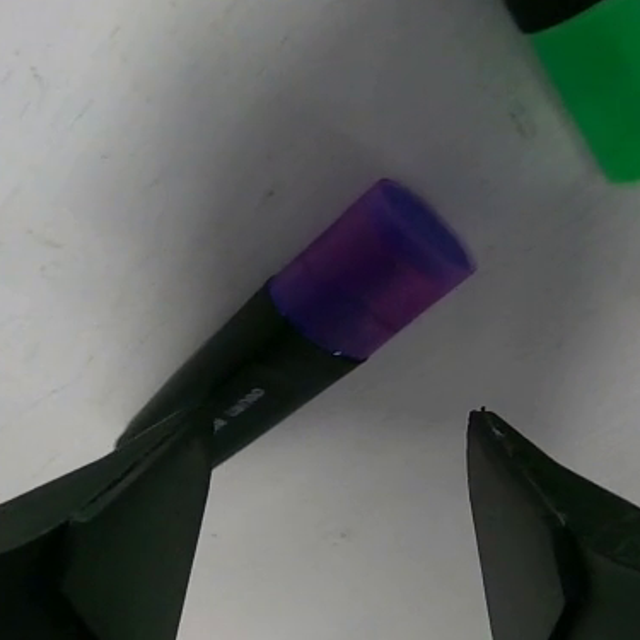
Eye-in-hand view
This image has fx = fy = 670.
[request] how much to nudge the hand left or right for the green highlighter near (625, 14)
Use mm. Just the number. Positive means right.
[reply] 42
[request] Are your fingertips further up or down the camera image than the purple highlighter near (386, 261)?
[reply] down
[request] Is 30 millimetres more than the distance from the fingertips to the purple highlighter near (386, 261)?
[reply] no
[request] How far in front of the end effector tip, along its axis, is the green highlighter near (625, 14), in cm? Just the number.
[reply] 1.2
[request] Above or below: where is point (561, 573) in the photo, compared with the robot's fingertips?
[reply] below
